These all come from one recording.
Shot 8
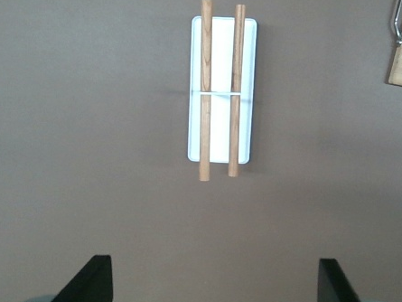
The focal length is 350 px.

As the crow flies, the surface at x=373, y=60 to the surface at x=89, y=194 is 22 inches.
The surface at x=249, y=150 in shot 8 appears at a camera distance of 24 inches.
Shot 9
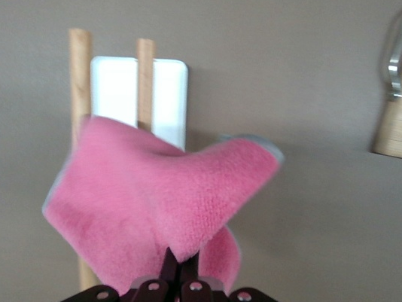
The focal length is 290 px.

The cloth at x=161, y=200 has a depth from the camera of 6 inches.
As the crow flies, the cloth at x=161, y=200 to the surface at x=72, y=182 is 3 inches.
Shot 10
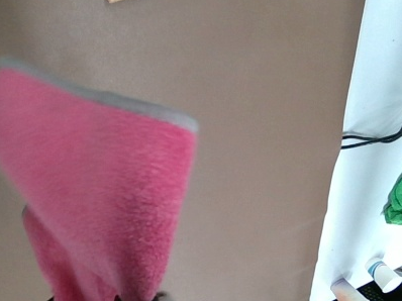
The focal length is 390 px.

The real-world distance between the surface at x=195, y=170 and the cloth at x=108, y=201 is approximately 19 inches.
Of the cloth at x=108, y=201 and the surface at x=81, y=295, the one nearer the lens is the cloth at x=108, y=201.
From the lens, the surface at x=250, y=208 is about 29 inches away.
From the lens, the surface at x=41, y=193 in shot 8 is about 26 inches away.
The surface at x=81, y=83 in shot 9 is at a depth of 8 inches.
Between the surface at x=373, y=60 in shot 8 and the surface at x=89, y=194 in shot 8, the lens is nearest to the surface at x=373, y=60 in shot 8.
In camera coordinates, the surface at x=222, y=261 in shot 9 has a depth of 7 inches.
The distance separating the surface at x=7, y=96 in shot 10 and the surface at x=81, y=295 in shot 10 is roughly 4 inches.
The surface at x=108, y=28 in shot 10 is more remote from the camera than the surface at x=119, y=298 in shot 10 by 11 inches.
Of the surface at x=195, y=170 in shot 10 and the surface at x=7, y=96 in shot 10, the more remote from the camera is the surface at x=195, y=170 in shot 10.
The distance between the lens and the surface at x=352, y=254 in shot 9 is 15 inches.
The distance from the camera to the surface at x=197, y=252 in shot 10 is 30 inches.
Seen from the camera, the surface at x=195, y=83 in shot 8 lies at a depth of 23 inches.
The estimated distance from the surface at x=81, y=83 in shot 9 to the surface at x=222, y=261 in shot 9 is 6 inches.
